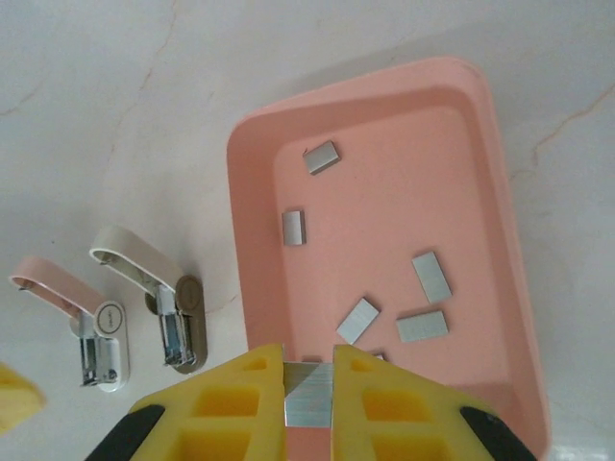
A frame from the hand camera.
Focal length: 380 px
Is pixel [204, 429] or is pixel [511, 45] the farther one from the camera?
I'd go with pixel [511, 45].

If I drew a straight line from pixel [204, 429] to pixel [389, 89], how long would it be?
Best guess: 0.177 metres.

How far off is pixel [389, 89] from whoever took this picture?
Pixel [389, 89] sits about 0.190 metres away.

